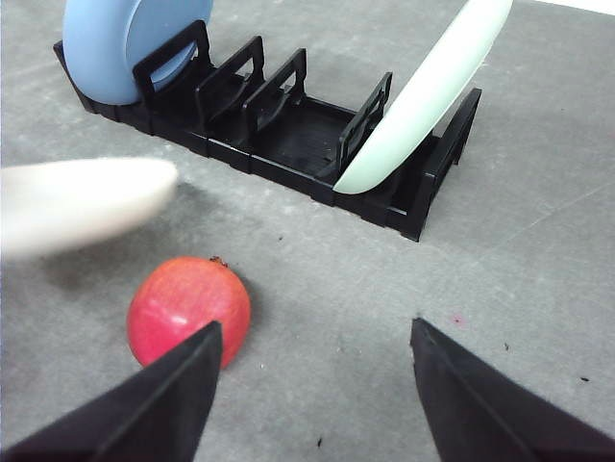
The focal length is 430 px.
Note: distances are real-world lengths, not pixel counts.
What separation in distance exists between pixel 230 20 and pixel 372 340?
19.47 inches

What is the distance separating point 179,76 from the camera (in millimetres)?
480

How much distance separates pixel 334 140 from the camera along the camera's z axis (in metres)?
0.443

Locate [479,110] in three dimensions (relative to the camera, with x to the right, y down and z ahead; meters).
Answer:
(0.177, -0.130, 0.474)

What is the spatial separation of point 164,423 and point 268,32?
1.910 feet

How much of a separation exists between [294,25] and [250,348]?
45.6 cm

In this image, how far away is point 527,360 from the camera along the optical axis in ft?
1.008

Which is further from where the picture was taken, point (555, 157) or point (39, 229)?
point (555, 157)

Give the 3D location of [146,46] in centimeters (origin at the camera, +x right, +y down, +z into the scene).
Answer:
(-15.9, -17.2, 41.0)

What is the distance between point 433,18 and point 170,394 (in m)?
0.626

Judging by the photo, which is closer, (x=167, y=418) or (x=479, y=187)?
(x=167, y=418)

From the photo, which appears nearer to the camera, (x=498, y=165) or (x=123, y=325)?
(x=123, y=325)

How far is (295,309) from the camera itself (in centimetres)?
33.6

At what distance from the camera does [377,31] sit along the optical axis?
0.578m

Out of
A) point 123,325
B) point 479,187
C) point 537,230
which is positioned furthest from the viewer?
point 479,187

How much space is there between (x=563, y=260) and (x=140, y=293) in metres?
0.322

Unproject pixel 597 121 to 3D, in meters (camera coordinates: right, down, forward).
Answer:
(0.295, -0.113, 0.457)

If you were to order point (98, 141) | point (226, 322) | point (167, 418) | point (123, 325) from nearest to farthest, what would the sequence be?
point (167, 418), point (226, 322), point (123, 325), point (98, 141)

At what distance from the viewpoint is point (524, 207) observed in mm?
390

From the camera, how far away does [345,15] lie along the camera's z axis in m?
0.605

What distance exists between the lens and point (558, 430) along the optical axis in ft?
0.235

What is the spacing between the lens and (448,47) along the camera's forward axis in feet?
0.800

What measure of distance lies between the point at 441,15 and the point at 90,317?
0.562m
